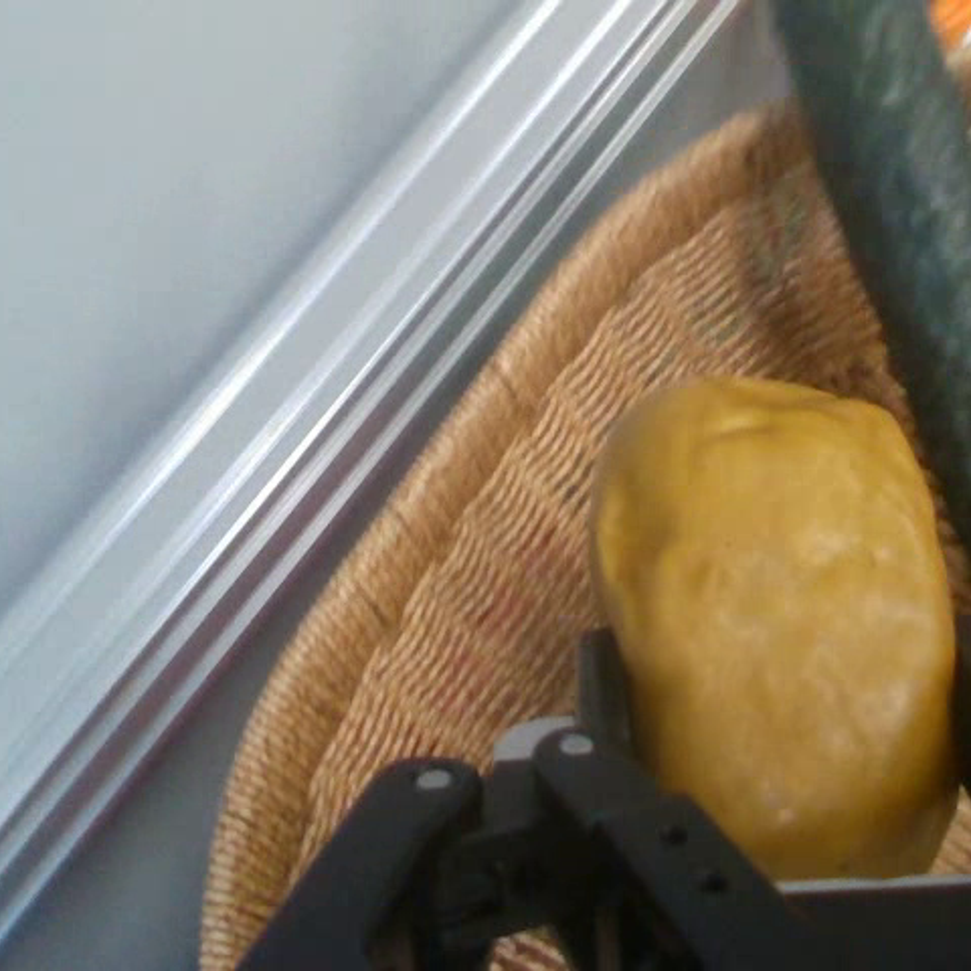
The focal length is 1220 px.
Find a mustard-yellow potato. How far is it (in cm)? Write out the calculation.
Position in the image: (771, 585)
Edge pixels: (618, 638), (951, 618)
Size in the image = sqrt((951 - 618)**2 + (638 - 618)**2) = 334 px
Real size ~ 4.4 cm
Depth = focal length * real size / size in the image = 1220 * 4.4 / 334 = 16.1 cm
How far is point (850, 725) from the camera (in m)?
0.154
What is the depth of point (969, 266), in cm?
26.9
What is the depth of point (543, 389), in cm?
33.3
